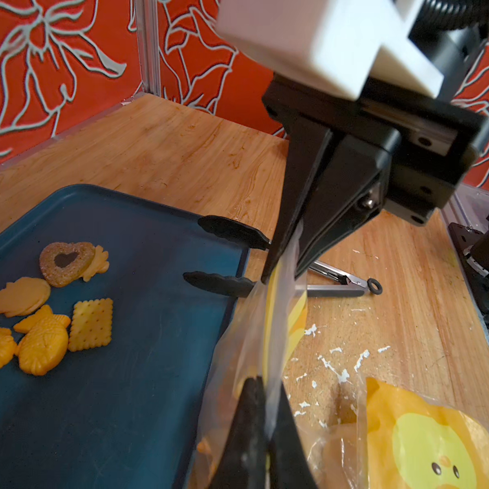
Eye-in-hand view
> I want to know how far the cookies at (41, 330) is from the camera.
24 cm
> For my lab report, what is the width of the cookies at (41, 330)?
4 cm
